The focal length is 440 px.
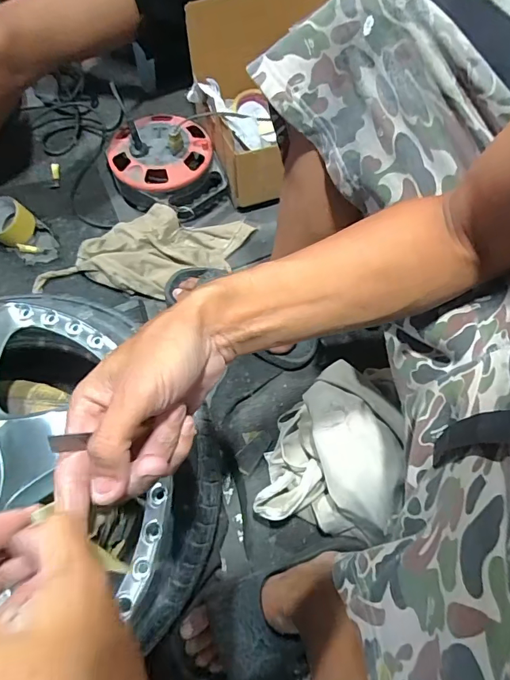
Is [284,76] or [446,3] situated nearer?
[284,76]

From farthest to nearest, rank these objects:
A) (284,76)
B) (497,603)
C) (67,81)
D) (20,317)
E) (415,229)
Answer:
(67,81), (20,317), (284,76), (415,229), (497,603)

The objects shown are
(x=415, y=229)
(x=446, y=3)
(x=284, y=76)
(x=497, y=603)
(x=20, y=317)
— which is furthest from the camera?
(x=446, y=3)

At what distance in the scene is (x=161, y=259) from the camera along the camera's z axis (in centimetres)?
80.4

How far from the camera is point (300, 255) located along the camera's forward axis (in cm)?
32.6

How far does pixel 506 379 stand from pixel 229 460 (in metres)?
0.462

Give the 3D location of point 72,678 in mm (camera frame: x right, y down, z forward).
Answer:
(-62, 114, 147)

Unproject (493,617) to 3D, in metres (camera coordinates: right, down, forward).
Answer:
(0.122, 0.141, 0.222)

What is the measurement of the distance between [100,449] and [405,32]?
15.59 inches

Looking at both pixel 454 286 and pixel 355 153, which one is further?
pixel 355 153

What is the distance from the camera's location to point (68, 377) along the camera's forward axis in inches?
28.86

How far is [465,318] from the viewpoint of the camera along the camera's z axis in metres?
0.380

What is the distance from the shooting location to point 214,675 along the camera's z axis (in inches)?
20.59

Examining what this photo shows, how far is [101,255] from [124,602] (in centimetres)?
58.3

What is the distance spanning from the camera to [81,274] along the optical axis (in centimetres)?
81.8

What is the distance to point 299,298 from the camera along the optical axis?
31.6 centimetres

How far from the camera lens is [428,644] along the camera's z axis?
247mm

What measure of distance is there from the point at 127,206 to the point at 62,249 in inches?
6.27

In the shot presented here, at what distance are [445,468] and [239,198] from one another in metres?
0.692

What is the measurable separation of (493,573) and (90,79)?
1.228 m

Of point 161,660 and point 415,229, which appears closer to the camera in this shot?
point 415,229

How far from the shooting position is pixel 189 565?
1.603 feet

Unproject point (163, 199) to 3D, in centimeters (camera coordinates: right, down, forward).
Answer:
(-17.9, -27.4, 85.2)
